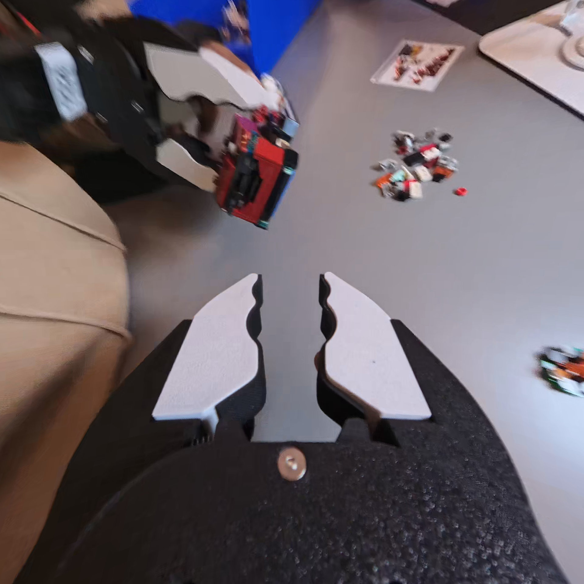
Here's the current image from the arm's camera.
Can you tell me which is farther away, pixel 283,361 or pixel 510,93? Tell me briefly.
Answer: pixel 510,93
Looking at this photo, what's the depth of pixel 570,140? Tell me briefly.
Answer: Close to 23.5 cm.
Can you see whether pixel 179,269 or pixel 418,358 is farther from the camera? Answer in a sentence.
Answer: My answer is pixel 179,269.
